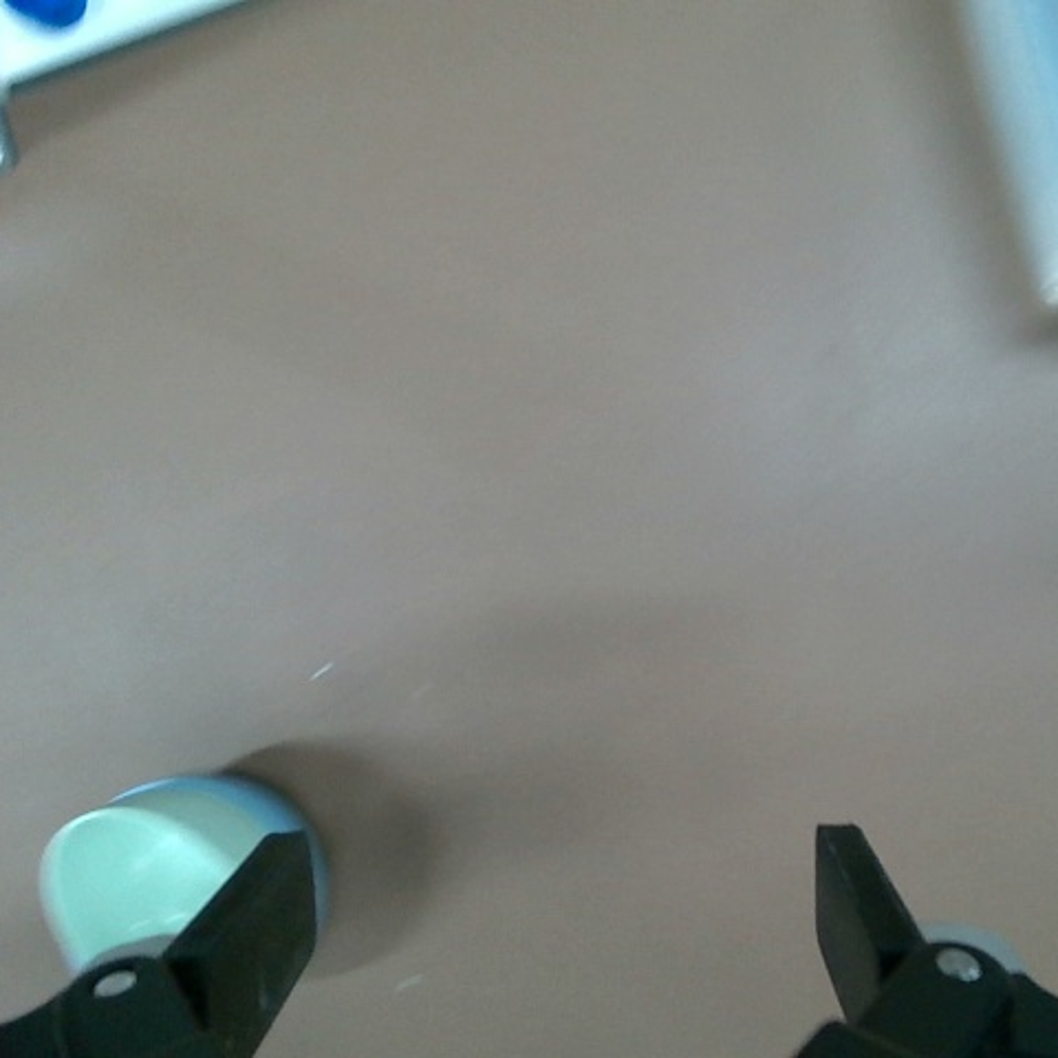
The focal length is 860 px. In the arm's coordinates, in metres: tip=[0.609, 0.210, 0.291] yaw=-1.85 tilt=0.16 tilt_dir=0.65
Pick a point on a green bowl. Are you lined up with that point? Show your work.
Green bowl: pixel (144, 871)
Where the gripper would land: (667, 631)
Offset right in the picture ≈ -0.271 m
Offset up in the picture ≈ -0.119 m
Picture right, in the arm's axes = (cos(yaw), sin(yaw)) = (cos(-1.85), sin(-1.85)) = (-0.276, -0.961)
Picture up, in the arm's axes = (-sin(yaw), cos(yaw)) = (0.961, -0.276)
Move = offset right × picture right + offset up × picture up = -0.271 × (-0.276, -0.961) + (-0.119) × (0.961, -0.276) = (-0.040, 0.293) m
Target = tip + move = (0.609, 0.210) + (-0.040, 0.293) = (0.569, 0.503) m
Length of the move = √((-0.040)² + 0.293²) = 0.296 m
Lined up (within 0.02 m)? 0.296 ≥ 0.02, so no
